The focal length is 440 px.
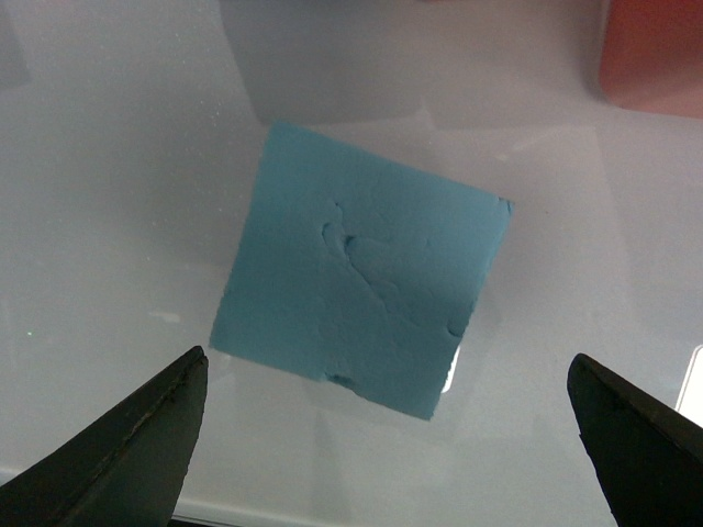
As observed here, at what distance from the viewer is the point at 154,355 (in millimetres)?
178

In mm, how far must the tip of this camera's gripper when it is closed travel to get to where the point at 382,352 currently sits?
9

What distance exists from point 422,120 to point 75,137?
132mm

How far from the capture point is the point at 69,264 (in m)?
0.173

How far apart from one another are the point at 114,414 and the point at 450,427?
13.5 centimetres

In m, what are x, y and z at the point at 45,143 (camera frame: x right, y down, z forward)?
(-0.118, -0.048, 0.167)

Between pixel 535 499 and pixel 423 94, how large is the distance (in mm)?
167

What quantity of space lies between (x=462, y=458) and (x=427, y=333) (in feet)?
0.316

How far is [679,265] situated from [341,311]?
0.137 metres

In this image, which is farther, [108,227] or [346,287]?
[108,227]

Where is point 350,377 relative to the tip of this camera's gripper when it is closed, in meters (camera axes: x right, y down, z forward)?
(-0.008, 0.005, 0.011)

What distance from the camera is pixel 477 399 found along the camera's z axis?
17.3cm

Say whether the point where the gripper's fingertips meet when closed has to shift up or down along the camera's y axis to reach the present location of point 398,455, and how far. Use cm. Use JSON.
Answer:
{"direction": "down", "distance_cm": 5.4}

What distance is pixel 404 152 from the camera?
16.0 cm

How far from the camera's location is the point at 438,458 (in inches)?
7.02

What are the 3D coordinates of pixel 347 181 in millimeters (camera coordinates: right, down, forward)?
(-1, -21, 105)

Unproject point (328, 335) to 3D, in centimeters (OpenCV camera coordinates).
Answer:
(-0.6, 1.7, 11.0)

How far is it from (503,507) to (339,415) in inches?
3.10

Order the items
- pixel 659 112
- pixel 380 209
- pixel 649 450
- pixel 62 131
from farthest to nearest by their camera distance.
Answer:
1. pixel 62 131
2. pixel 659 112
3. pixel 380 209
4. pixel 649 450

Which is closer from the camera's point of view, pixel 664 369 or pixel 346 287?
pixel 346 287

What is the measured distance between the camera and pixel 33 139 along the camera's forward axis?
167 mm

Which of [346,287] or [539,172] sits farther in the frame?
[539,172]

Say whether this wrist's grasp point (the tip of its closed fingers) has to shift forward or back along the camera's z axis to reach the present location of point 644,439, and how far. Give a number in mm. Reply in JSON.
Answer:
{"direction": "back", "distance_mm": 24}

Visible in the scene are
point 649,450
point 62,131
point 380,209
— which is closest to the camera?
point 649,450

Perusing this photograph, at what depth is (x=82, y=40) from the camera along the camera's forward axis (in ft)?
0.526

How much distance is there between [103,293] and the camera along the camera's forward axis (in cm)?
17.5

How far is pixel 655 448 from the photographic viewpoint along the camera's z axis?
74 mm
